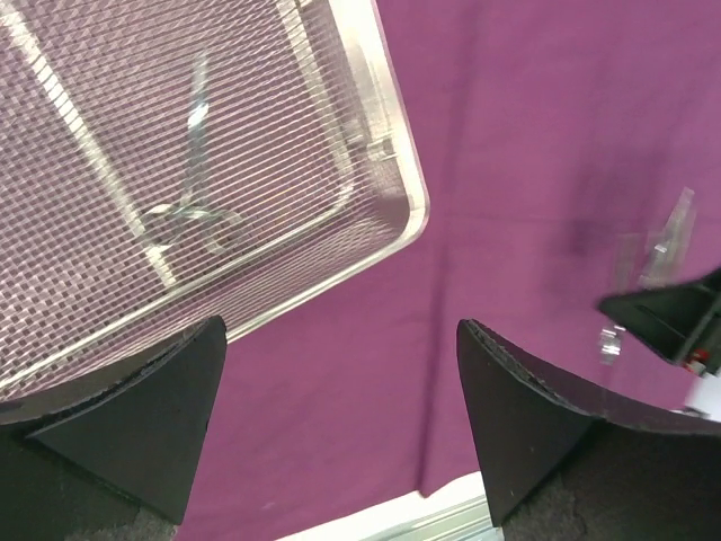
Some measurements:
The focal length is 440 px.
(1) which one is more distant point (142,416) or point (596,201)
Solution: point (596,201)
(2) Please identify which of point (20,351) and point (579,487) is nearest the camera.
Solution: point (579,487)
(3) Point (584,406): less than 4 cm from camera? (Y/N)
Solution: N.
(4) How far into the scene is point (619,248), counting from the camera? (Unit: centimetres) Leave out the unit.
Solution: 52.5
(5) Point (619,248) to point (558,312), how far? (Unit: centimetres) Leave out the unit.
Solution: 11.3
